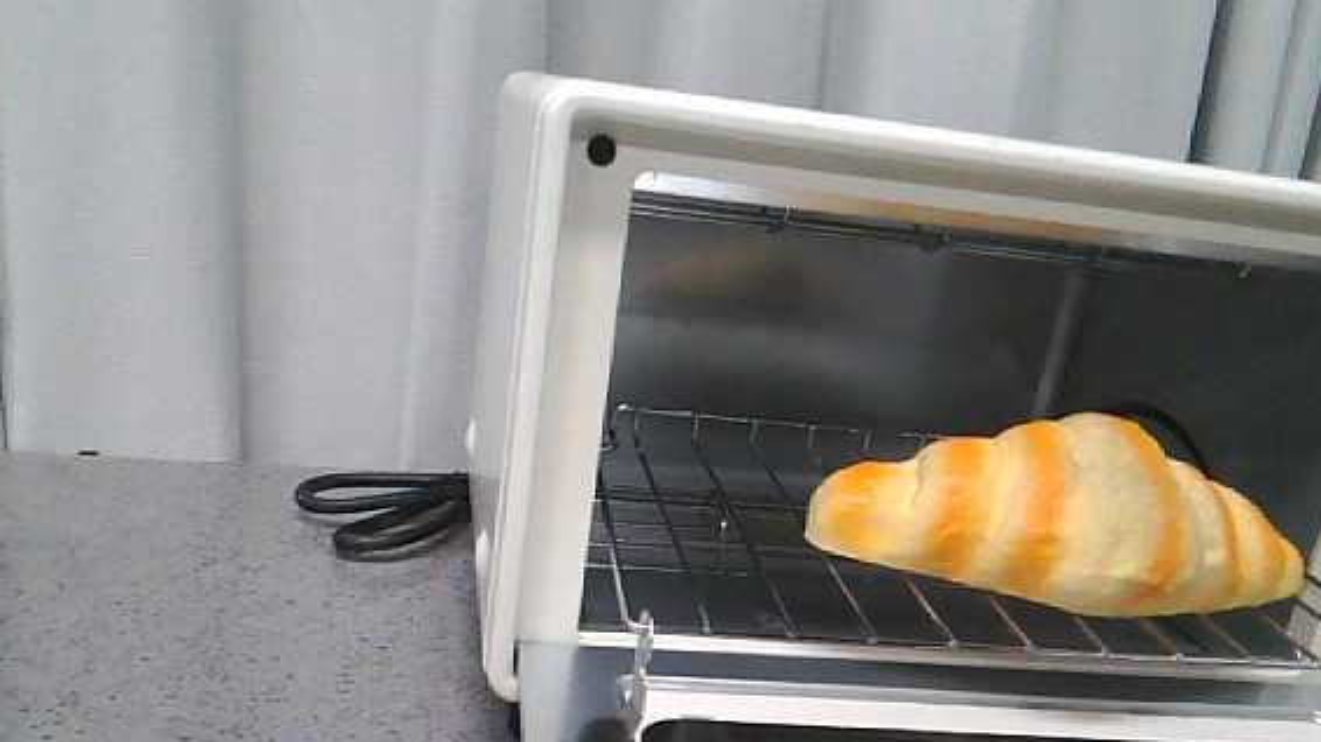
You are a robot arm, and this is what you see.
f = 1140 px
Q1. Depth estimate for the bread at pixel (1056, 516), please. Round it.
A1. 33 centimeters.

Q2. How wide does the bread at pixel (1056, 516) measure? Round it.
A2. 6 centimeters.

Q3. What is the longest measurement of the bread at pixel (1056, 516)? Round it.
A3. 14 centimeters.

